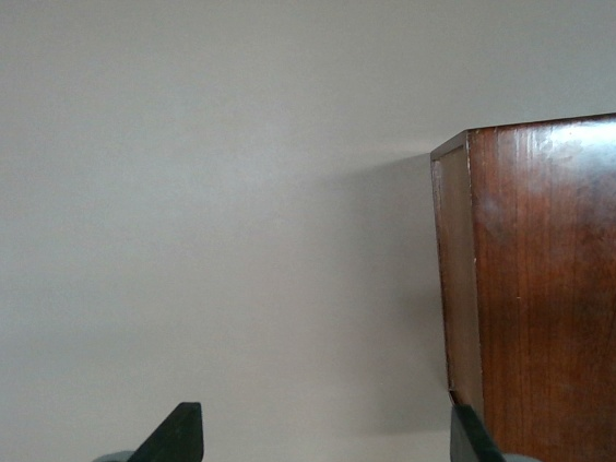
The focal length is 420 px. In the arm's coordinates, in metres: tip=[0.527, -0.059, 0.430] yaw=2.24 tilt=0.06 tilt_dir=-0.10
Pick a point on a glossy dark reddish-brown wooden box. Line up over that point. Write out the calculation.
Glossy dark reddish-brown wooden box: pixel (569, 217)
Where the gripper would land: (358, 270)
Error right in the picture ≈ 0.192 m
Error up in the picture ≈ 0.075 m
Picture right, in the arm's axes = (cos(yaw), sin(yaw)) = (cos(2.24), sin(2.24)) = (-0.620, 0.784)
Picture up, in the arm's axes = (-sin(yaw), cos(yaw)) = (-0.784, -0.620)
Move = error right × picture right + error up × picture up = 0.192 × (-0.620, 0.784) + 0.075 × (-0.784, -0.620) = (-0.178, 0.104) m
Target = tip + move = (0.527, -0.059) + (-0.178, 0.104) = (0.349, 0.045) m
Distance to move = √((-0.178)² + 0.104²) = 0.206 m
Lined up before moving (within 0.02 m)? 0.206 ≥ 0.02, so no
